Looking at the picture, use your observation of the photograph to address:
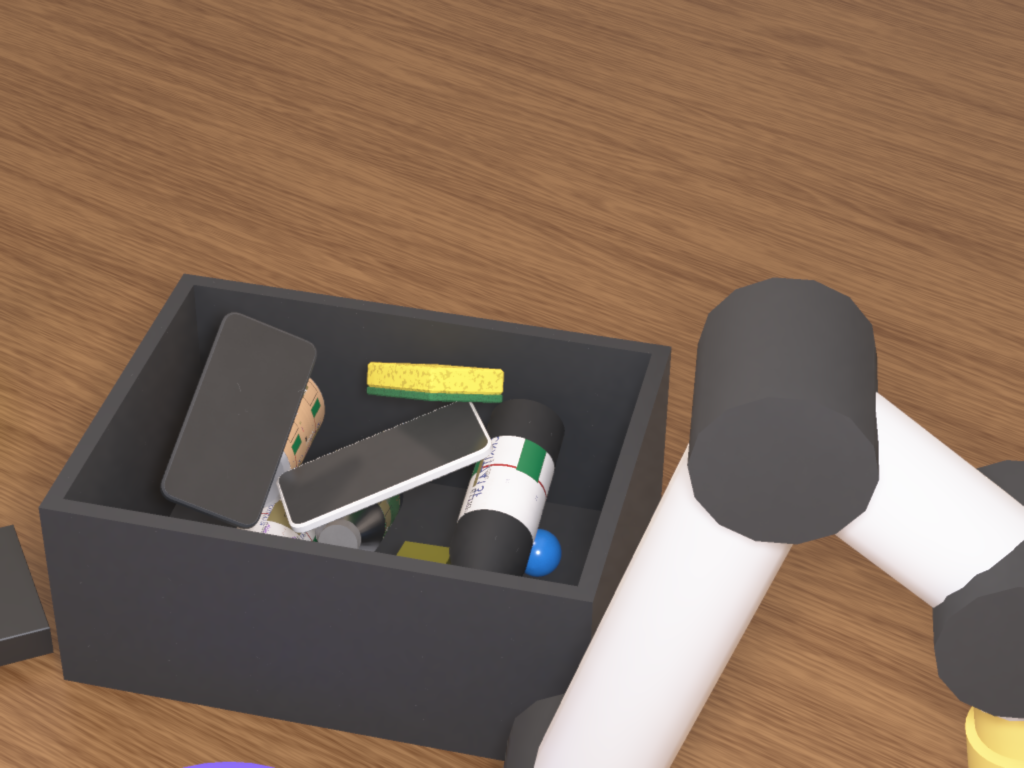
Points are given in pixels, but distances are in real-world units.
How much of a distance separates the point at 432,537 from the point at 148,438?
0.24 m

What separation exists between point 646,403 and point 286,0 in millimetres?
1027

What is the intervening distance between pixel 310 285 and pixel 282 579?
579 mm

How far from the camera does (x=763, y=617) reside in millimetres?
1790

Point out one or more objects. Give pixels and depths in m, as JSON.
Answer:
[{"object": "ball", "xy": [544, 554], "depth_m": 1.796}, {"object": "sponge", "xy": [435, 382], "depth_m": 1.705}]

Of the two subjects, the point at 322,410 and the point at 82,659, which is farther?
the point at 322,410

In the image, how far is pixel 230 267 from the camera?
2.16 metres

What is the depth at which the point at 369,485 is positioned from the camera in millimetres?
1698

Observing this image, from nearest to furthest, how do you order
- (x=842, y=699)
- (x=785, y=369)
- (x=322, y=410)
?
(x=785, y=369), (x=842, y=699), (x=322, y=410)

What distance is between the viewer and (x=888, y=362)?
2.06 metres

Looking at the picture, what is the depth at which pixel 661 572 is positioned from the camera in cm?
133.2

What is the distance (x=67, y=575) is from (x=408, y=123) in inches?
33.50

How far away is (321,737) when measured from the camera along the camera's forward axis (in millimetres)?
1682

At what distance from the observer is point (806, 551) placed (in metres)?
1.85

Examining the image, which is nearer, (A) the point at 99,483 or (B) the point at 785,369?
(B) the point at 785,369

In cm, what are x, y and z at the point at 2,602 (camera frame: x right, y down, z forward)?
(-38.9, 16.7, 175.3)

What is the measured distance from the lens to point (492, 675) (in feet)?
5.30

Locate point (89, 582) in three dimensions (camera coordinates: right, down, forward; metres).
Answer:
(-0.305, 0.143, 1.656)
